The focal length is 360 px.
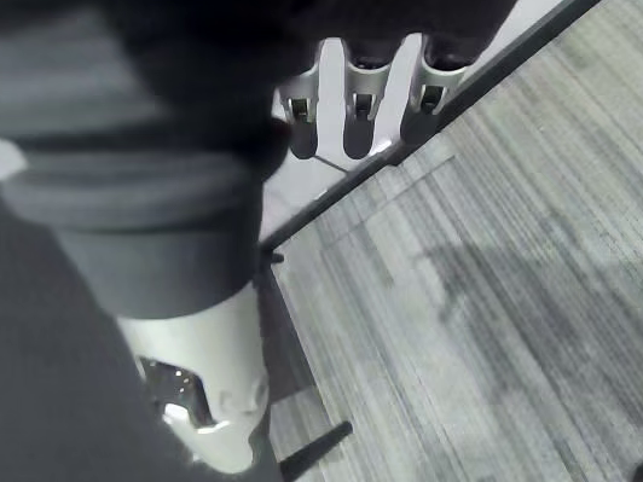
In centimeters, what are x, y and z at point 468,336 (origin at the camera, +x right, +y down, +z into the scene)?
(23.7, 15.5, 60.3)

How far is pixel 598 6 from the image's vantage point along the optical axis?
55.2 centimetres

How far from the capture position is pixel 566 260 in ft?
1.785

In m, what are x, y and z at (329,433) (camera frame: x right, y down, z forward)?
(0.014, 0.363, 0.686)

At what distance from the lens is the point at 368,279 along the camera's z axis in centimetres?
71.4

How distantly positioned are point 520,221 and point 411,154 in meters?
0.221

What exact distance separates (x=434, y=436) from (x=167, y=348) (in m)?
0.664

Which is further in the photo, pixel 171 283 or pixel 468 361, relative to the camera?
pixel 468 361

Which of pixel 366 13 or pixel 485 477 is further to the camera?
pixel 485 477

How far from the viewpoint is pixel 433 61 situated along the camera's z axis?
0.117 m

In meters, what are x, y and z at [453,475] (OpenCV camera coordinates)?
(0.211, 0.376, 0.591)

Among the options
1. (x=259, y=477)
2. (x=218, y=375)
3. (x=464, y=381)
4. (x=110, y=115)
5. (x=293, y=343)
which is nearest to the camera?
(x=110, y=115)

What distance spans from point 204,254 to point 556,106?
0.663 metres

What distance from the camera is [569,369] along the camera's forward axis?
526 mm

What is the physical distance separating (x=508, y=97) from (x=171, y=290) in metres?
0.682

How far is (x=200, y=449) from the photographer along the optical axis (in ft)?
0.269

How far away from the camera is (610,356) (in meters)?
0.504

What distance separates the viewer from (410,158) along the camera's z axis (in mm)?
692

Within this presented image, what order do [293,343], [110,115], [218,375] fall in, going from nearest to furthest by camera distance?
[110,115], [218,375], [293,343]

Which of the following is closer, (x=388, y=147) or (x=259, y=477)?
(x=259, y=477)

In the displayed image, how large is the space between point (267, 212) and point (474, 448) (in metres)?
0.555

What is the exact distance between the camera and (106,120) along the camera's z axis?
44mm

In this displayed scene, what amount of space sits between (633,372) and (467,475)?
280 millimetres
